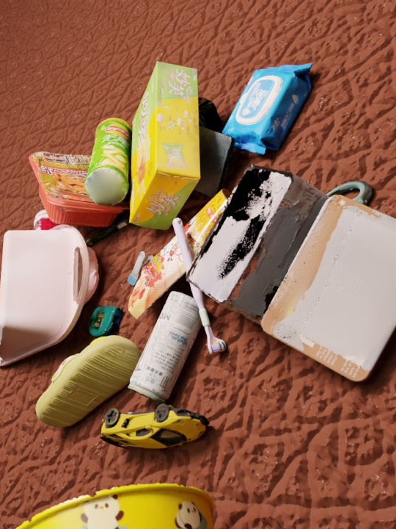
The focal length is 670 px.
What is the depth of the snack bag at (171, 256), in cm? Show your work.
Edge pixels: (225, 207), (127, 306)
Physical span ≈ 20.1 cm
Span in the image = sqrt((225 - 127)^2 + (306 - 207)^2) = 139 px
Depth = focal length * physical span / span in the image = 670 * 20.1 / 139 = 96.9 cm
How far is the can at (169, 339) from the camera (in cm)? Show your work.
Edge pixels: (191, 297), (145, 396)
Physical span ≈ 14.9 cm
Span in the image = sqrt((191 - 145)^2 + (396 - 297)^2) = 109 px
Depth = focal length * physical span / span in the image = 670 * 14.9 / 109 = 91.6 cm
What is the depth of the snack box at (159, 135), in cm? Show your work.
Edge pixels: (169, 63), (163, 229)
Physical span ≈ 25.9 cm
Span in the image = sqrt((169 - 163)^2 + (229 - 63)^2) = 166 px
Depth = focal length * physical span / span in the image = 670 * 25.9 / 166 = 104.5 cm
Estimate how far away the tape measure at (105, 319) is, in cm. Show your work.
Edge pixels: (89, 321), (120, 321)
Physical span ≈ 5.0 cm
Span in the image = 120 - 89 = 31 px
Depth = focal length * physical span / span in the image = 670 * 5.0 / 31 = 108.1 cm
